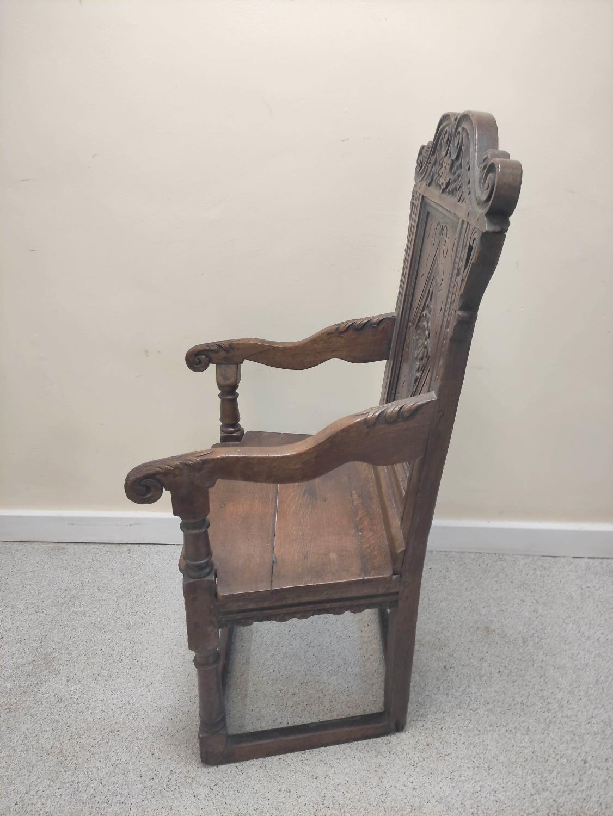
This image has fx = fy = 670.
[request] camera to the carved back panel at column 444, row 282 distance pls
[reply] 45.4 in
